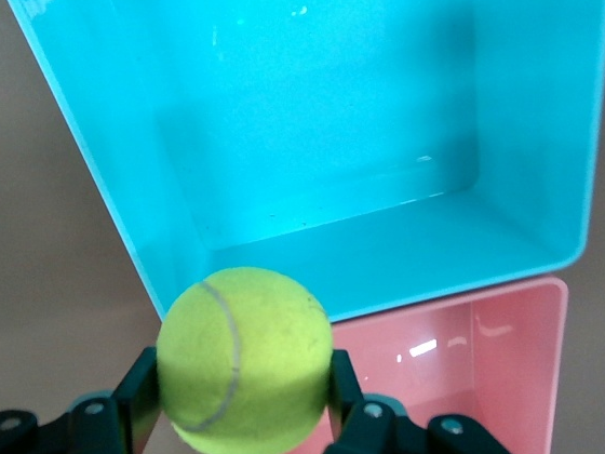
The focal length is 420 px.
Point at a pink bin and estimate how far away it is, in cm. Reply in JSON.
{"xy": [475, 355], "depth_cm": 39.7}
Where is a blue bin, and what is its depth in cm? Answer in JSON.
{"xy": [367, 128], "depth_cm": 30.4}
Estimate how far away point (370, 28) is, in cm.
27.5
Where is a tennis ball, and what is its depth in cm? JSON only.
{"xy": [245, 342], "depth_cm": 13.3}
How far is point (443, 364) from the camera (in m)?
0.410
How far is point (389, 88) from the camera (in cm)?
29.3
